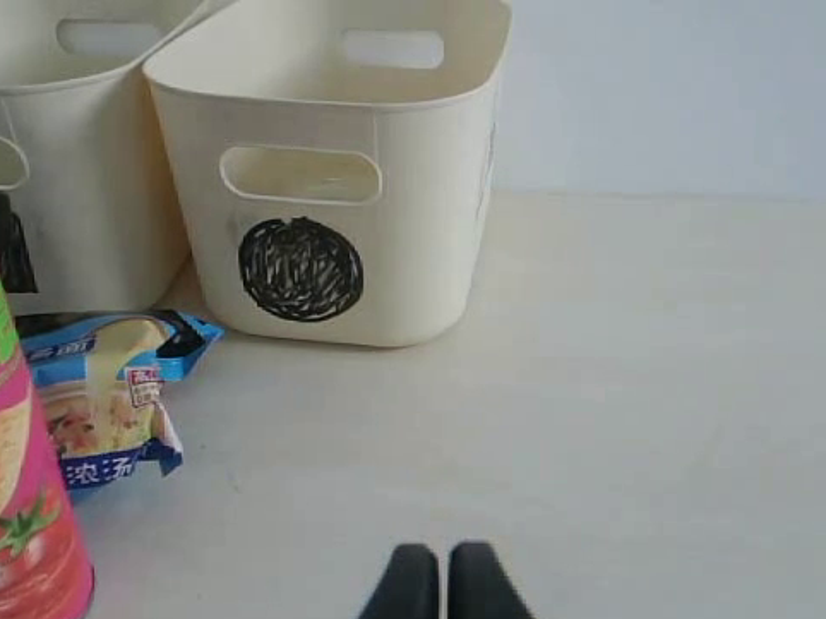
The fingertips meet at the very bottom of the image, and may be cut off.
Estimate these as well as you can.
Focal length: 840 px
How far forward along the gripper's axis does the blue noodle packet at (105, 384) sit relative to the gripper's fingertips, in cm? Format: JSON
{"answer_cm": 22.9}

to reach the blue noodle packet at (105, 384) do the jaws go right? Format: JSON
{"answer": false}

